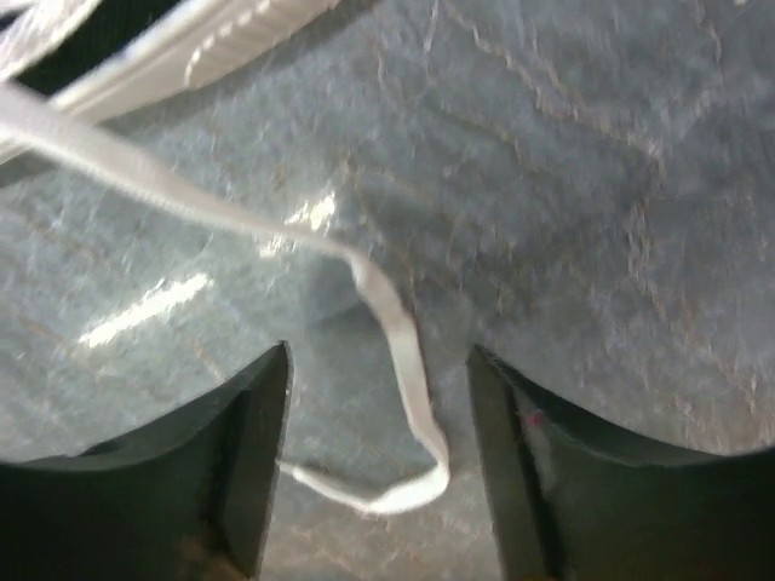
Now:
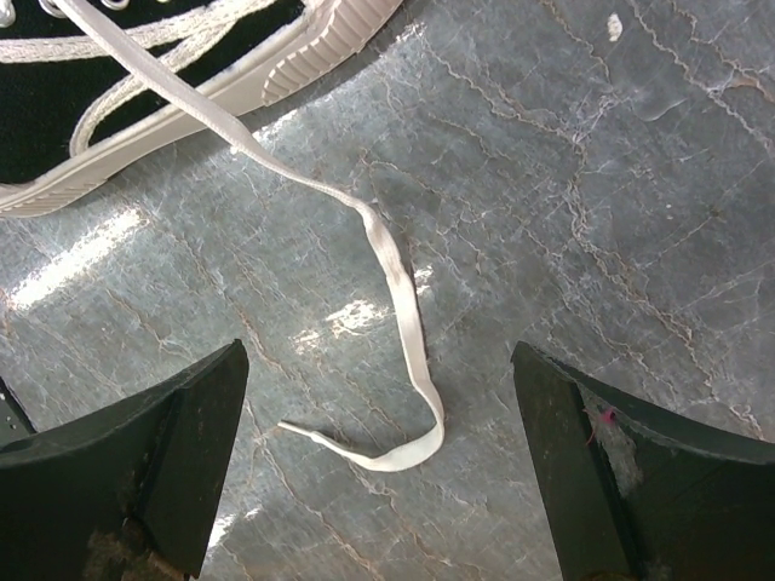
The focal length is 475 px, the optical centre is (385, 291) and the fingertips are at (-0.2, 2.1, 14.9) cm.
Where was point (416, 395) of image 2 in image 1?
[417, 436]
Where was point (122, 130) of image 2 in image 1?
out of view
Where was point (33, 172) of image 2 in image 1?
out of view
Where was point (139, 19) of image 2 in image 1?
out of view
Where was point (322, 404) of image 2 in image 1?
[303, 441]
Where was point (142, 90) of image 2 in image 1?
out of view
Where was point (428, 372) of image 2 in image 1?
[431, 415]
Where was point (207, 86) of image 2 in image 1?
[89, 84]
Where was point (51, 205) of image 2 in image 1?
out of view
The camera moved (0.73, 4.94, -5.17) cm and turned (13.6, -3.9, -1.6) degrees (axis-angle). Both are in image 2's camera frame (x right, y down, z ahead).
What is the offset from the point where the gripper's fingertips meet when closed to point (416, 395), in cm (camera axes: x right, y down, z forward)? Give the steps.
In image 1: (417, 436)
Lens distortion: small
With the camera's turn undone = (417, 436) rotated by (-13.6, 3.9, 1.6) degrees = (449, 575)
Disparity in y = 575 - 395 = 180 px
Pixels from centre = 575 - 291 = 284 px
Depth = (focal length · move down - pixels from centre · move ahead) / disparity = (475 · 4.94 - 284 · (-5.17)) / 180 = (2346.5 - (-1468.28)) / 180 = 3814.78 / 180 = 21.2 cm
Right of the camera = (x - centre x) · depth / focal length = (416 - 385) · 21.2 / 475 = 1.4 cm
Down from the camera = (y - centre y) · depth / focal length = (395 - 291) · 21.2 / 475 = 4.6 cm
Offset = (right, down, depth) - fingertips = (1.4, 4.6, 21.2) - (-0.2, 2.1, 14.9) = (1.6, 2.5, 6.3) cm
Between the fingers? no
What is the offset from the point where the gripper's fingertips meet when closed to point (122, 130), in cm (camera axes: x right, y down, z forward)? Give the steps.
In image 1: out of view, so can't triangulate
Depth ≈ 16.5 cm
Right of the camera = (x - centre x) · depth / focal length = (122 - 385) · 16.5 / 475 = -9.1 cm
Down from the camera = (y - centre y) · depth / focal length = (130 - 291) · 16.5 / 475 = -5.6 cm
Offset = (right, down, depth) - fingertips = (-9.1, -5.6, 16.5) - (-0.2, 2.1, 14.9) = (-8.9, -7.7, 1.6) cm
Between the fingers? no
